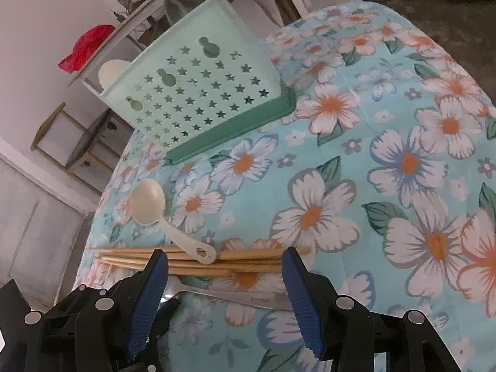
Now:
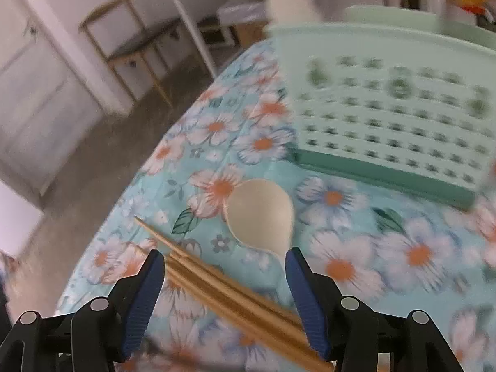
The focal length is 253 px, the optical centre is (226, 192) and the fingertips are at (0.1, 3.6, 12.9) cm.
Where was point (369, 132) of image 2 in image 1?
[182, 115]
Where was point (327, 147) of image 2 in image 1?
[174, 141]
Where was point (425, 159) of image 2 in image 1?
[224, 104]
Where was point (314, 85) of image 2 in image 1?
[137, 110]
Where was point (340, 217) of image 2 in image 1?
[190, 175]
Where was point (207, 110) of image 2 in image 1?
[122, 164]
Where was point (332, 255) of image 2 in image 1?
[188, 199]
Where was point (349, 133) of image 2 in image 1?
[174, 124]
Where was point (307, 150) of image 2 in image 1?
[168, 151]
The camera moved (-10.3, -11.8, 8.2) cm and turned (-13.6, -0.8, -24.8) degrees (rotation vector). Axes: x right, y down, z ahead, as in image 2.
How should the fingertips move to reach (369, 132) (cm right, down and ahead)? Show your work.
Match in image 1: (182, 115)
Lens distortion: too large to triangulate
Depth ≈ 17.0 cm
Right of the camera ≈ 11.1 cm
Down from the camera ≈ -4.6 cm
Offset = (right, down, depth) − fingertips = (11.1, -4.6, 17.0) − (0.1, 3.6, 12.9) = (11.0, -8.2, 4.1) cm
Between the fingers? no
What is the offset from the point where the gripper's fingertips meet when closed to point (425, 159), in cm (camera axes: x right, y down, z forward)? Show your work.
Match in image 1: (224, 104)
Lens distortion: too large to triangulate
Depth ≈ 15.1 cm
Right of the camera ≈ 15.6 cm
Down from the camera ≈ -2.6 cm
Offset = (right, down, depth) − fingertips = (15.6, -2.6, 15.1) − (0.1, 3.6, 12.9) = (15.5, -6.2, 2.2) cm
Between the fingers? no
